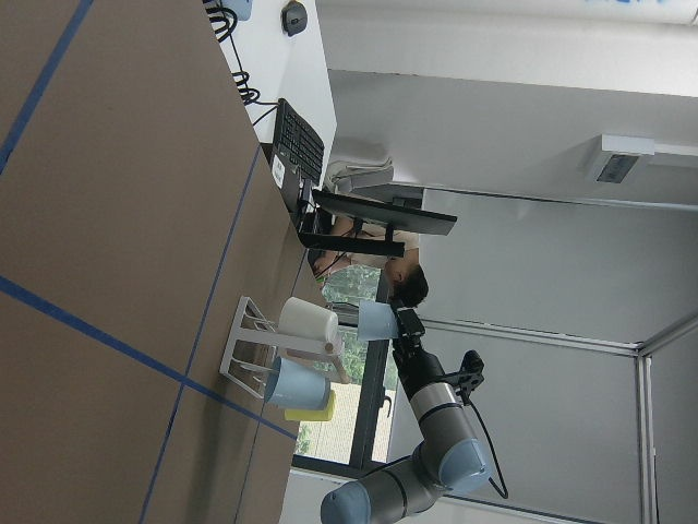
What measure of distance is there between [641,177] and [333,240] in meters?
2.144

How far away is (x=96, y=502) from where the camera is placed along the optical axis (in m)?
0.522

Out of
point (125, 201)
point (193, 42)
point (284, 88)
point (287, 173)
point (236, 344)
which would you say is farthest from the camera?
point (284, 88)

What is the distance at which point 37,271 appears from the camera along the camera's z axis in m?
0.407

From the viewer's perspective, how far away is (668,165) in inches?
101.89

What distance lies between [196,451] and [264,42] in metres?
0.823

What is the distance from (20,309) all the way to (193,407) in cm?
37.7

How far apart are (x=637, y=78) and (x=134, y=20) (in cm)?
233.4

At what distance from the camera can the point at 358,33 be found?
242.3cm

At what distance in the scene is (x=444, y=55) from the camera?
2.339 metres

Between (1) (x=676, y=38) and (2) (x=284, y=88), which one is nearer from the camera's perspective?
(2) (x=284, y=88)

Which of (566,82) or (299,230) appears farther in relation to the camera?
(566,82)

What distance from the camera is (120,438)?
55.3cm

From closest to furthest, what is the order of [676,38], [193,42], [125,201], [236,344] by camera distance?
[125,201] → [193,42] → [236,344] → [676,38]

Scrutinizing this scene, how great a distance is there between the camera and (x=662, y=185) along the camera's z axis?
2.732 m

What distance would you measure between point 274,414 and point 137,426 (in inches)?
23.09

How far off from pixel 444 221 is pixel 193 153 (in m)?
0.591

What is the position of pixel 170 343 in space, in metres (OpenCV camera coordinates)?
(-0.225, 0.099, 0.639)

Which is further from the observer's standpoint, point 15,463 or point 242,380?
point 242,380

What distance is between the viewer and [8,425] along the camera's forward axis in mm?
395

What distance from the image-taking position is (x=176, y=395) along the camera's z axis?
26.39 inches

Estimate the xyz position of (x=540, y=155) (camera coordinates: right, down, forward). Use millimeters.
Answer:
(1014, -581, 2694)

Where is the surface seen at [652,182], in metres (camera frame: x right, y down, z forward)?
(1.640, -0.444, 2.736)
